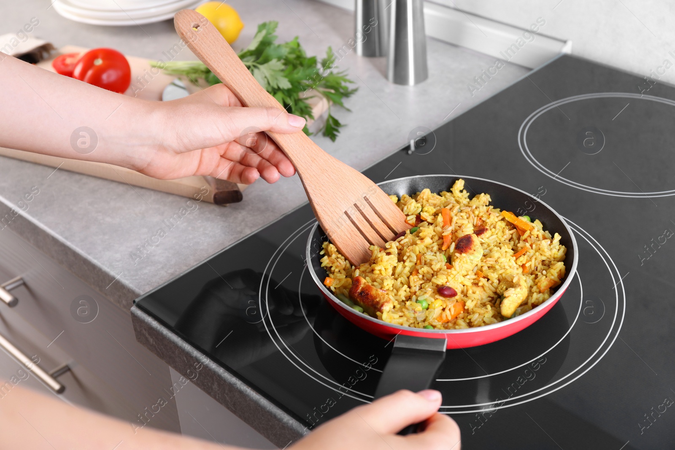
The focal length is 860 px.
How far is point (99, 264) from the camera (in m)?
0.85
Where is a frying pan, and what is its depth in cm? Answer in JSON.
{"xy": [434, 343], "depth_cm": 66.9}
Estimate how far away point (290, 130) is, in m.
0.80
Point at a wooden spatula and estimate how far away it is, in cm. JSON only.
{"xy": [313, 165], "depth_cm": 80.0}
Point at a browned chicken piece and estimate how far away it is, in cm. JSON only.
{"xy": [369, 297], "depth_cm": 71.4}
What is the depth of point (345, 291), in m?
0.75
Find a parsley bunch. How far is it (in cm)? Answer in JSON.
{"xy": [283, 74], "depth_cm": 103.5}
